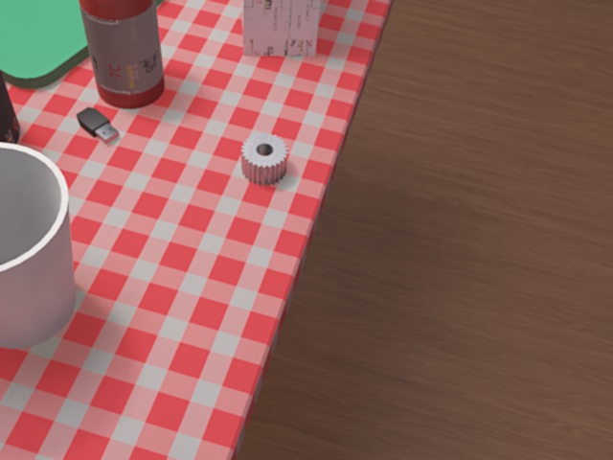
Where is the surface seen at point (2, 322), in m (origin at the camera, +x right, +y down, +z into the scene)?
(-0.161, 0.049, 0.392)

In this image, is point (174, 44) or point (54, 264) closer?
point (54, 264)

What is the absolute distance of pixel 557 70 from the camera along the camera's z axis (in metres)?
1.551

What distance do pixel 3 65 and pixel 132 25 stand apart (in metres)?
0.123

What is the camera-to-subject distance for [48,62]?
1.845ft

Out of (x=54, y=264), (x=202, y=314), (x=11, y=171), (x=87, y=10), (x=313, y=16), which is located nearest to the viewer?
(x=54, y=264)

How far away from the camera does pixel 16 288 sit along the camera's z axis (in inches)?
14.43

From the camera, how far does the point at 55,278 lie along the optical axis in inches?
15.29

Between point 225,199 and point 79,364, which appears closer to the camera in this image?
point 79,364

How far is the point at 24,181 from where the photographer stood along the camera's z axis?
407 millimetres

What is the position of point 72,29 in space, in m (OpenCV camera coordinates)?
(-0.186, -0.159, 0.587)

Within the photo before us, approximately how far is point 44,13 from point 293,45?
203 millimetres

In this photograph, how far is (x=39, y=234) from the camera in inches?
17.18

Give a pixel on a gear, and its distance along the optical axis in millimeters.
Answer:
(263, 159), 499 millimeters

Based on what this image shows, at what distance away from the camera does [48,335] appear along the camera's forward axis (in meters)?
0.428

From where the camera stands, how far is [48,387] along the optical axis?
41.4cm

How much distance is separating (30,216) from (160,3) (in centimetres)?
26.6

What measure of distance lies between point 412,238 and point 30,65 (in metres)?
0.816
